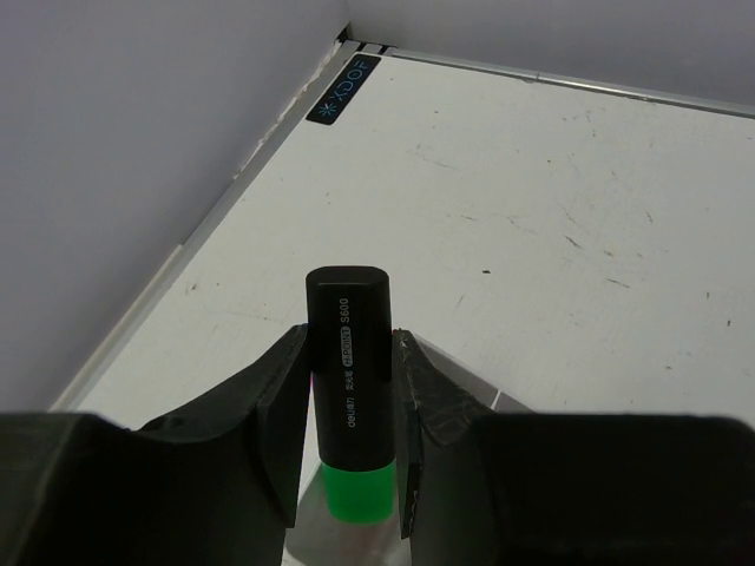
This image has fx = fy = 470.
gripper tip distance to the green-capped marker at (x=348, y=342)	16 mm
